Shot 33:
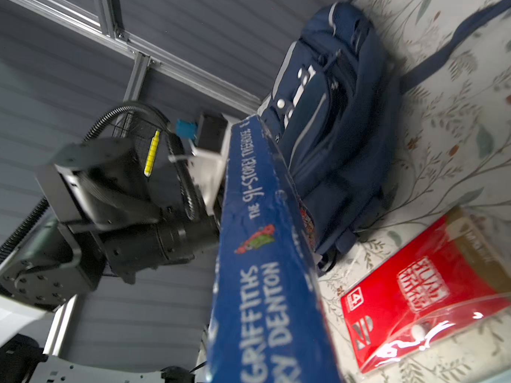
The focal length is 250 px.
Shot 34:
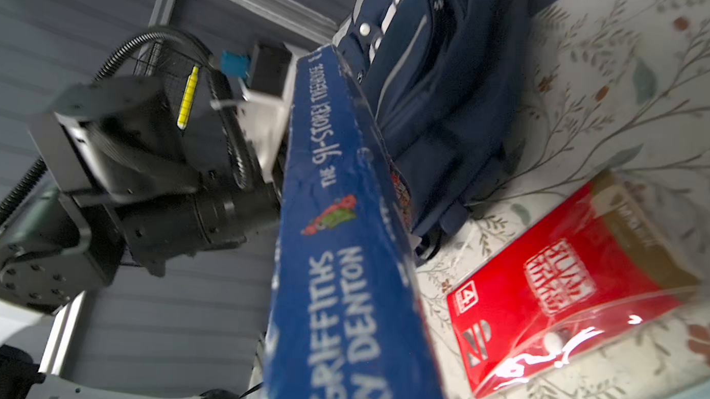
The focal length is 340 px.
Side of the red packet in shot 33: right.
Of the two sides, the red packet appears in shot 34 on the right.
